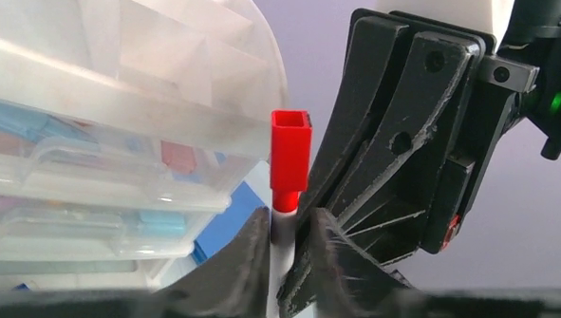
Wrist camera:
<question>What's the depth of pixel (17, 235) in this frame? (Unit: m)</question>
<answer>0.281 m</answer>
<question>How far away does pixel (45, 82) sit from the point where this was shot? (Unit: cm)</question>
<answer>20.5 cm</answer>
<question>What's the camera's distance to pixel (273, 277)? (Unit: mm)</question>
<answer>151 mm</answer>
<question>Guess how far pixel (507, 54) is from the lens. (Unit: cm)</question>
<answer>21.8 cm</answer>
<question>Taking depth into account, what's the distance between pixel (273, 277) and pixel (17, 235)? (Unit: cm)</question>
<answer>21.8 cm</answer>
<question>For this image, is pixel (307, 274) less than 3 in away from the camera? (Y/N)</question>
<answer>N</answer>
